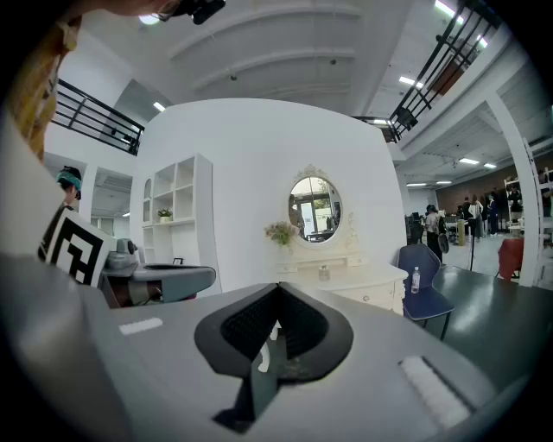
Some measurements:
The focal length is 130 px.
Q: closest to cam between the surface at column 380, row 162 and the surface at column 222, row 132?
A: The surface at column 380, row 162
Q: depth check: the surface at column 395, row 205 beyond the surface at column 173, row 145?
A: No
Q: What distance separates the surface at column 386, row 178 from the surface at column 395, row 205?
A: 26.7 cm
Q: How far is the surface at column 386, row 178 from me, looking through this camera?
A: 97.4 cm
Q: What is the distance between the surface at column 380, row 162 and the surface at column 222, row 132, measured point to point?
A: 169.3 cm
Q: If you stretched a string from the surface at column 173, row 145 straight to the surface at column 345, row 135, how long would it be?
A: 214.0 cm
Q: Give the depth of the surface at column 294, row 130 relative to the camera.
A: 113.3 cm
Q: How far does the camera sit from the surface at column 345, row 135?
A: 105.9 cm
